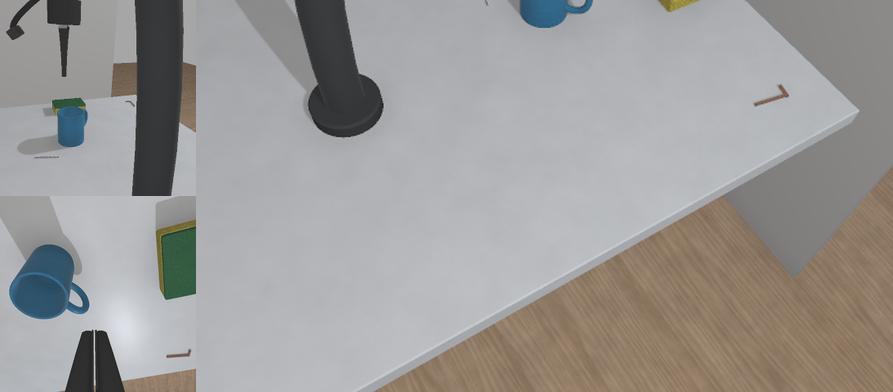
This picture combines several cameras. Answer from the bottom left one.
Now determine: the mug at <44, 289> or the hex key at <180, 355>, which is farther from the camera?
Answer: the hex key
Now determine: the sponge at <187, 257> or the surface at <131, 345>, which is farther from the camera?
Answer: the surface at <131, 345>
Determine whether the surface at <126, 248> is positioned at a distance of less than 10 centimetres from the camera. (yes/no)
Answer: no
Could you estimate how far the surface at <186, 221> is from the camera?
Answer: 24.2 centimetres
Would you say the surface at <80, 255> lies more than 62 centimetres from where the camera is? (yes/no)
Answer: no
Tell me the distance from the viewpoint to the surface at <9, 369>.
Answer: 43.2 centimetres
